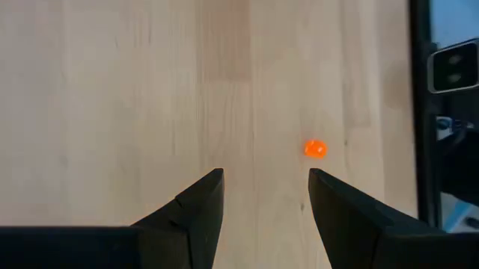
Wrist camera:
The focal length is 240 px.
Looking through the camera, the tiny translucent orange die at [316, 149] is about 0.247 m away.
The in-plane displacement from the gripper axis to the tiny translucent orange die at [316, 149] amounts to 0.065 m to the right and 0.041 m down.
